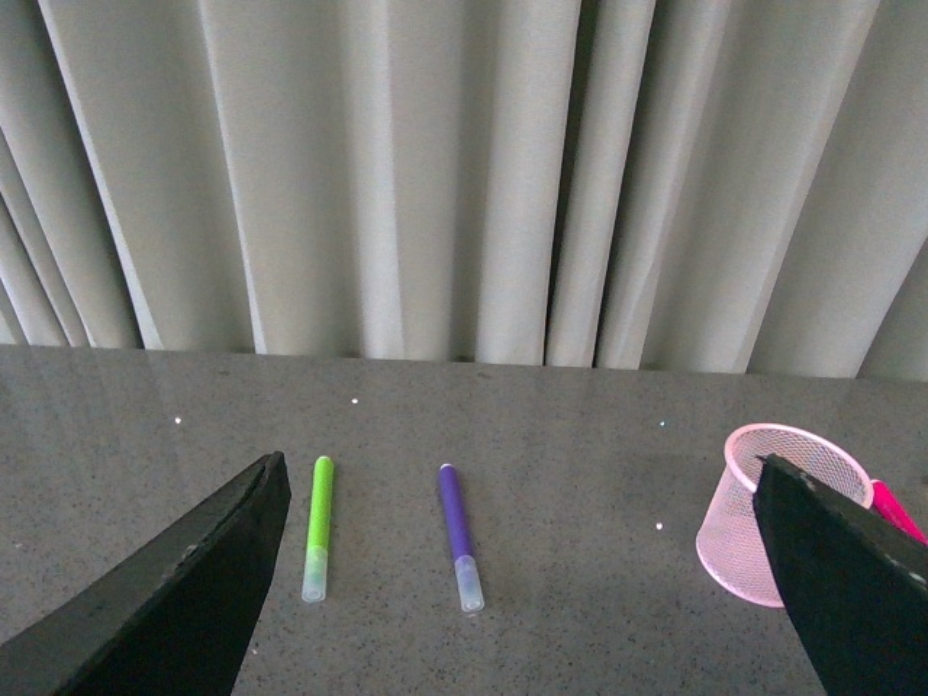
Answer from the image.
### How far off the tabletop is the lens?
The camera is at 0.347 metres.

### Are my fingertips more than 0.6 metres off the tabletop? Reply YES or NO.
NO.

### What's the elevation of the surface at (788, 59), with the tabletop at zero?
Its height is 0.326 metres.

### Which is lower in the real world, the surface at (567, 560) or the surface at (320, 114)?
The surface at (567, 560) is lower.

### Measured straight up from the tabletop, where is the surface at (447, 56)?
It's 0.314 metres up.

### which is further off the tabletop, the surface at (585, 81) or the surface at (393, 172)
The surface at (585, 81) is higher.

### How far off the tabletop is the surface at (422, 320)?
Its height is 0.051 metres.

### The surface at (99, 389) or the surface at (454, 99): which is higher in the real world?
It's the surface at (454, 99).

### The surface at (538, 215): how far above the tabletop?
It's 0.179 metres up.

